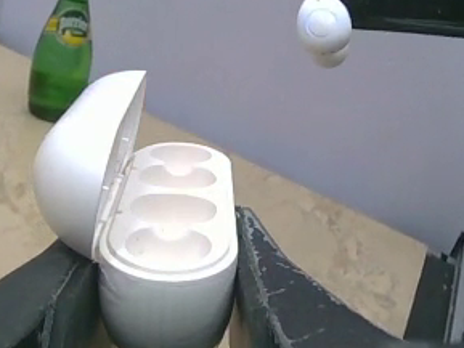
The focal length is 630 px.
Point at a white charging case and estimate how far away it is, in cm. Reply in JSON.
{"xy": [145, 212], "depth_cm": 11.9}
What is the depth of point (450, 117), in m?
0.726
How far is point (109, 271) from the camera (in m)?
0.104
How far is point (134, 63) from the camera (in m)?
0.892
